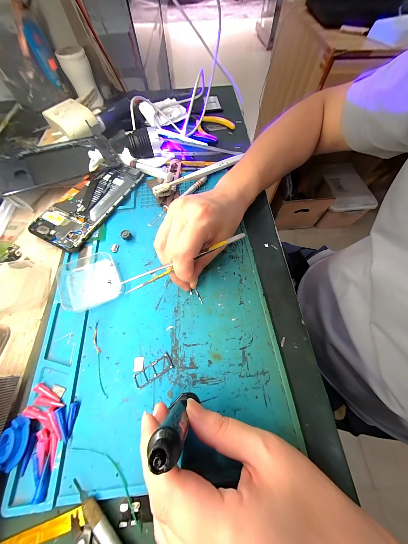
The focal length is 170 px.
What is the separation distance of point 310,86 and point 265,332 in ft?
2.536

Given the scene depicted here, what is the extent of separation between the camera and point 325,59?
18.70 inches

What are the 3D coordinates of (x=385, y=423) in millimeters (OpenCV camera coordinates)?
(296, 248, 280)

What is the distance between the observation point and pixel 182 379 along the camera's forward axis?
171 mm

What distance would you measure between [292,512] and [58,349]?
227 mm

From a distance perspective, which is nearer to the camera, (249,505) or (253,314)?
(249,505)

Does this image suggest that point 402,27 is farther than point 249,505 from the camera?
Yes

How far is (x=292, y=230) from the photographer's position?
1.144 m

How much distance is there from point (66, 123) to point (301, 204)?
102.6 cm

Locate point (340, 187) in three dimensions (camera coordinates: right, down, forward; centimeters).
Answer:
(82.7, -51.1, 104.0)

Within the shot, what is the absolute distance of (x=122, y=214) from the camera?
0.259 m

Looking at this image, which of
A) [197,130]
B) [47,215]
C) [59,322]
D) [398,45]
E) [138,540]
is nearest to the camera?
[138,540]

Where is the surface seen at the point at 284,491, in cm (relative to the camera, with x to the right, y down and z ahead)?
(4.4, 12.1, 9.5)

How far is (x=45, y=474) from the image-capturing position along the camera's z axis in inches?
5.54

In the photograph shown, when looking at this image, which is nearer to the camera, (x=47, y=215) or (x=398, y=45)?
(x=47, y=215)

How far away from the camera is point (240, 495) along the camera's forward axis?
91mm

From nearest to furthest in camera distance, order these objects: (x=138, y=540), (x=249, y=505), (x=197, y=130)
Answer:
(x=249, y=505) → (x=138, y=540) → (x=197, y=130)

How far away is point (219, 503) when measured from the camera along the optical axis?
86mm

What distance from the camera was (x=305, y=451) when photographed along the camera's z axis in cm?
14.3

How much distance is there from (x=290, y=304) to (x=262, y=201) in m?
0.157

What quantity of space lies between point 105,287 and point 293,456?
0.228 metres

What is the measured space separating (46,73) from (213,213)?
0.494m

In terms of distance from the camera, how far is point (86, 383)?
171 mm
